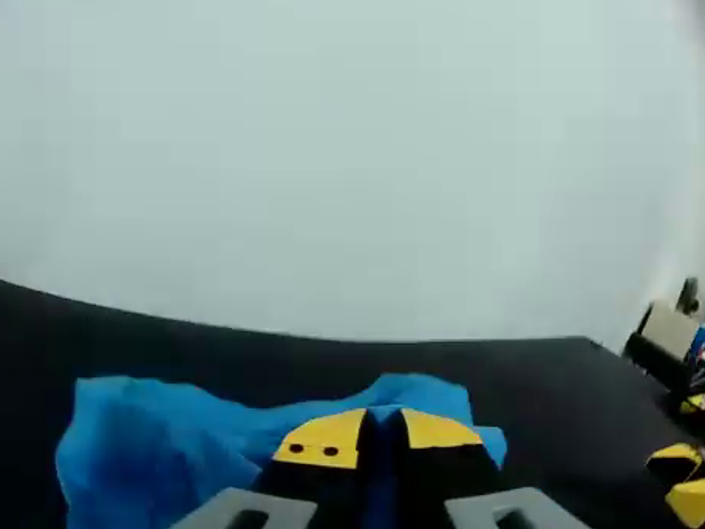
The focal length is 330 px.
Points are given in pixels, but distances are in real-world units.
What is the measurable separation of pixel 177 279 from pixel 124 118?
0.140 m

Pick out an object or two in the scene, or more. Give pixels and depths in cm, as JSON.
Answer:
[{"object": "blue cloth", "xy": [144, 436], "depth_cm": 12.2}, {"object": "white wall", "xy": [337, 127], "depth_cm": 25.0}]

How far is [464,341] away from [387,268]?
6.57 inches

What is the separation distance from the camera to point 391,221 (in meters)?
0.304

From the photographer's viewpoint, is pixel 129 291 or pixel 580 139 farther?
pixel 580 139

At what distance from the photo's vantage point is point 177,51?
0.588ft

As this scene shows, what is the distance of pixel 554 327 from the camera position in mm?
502

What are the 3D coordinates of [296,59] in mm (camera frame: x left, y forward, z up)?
(46, 216, 158)

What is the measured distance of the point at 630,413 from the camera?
285 millimetres

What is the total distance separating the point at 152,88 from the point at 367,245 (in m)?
0.232

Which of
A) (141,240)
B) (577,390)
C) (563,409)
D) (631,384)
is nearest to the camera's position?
(141,240)

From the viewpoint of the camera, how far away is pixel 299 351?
0.922 ft

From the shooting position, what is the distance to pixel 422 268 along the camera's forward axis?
0.338 metres

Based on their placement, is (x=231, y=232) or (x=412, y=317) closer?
(x=231, y=232)

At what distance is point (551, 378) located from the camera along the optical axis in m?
0.349

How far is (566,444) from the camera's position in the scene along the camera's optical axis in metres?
0.219

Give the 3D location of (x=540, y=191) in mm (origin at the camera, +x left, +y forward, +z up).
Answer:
(-237, 358, 94)

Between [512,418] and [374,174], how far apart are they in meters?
0.258
